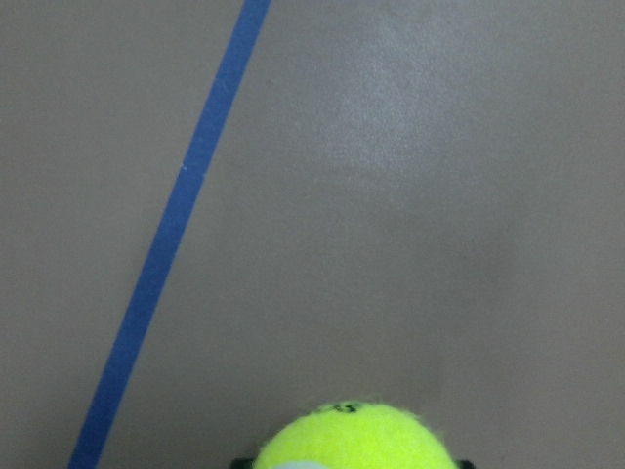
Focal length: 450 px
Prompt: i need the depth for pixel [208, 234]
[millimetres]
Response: About 177 mm.

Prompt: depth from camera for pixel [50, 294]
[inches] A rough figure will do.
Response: About 7 in.

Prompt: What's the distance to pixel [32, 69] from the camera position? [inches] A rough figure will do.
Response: About 7 in.

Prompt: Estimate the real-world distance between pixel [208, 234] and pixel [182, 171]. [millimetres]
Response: About 27 mm.

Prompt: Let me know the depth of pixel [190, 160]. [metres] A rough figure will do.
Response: About 0.18 m.

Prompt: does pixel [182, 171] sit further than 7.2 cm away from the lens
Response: Yes.

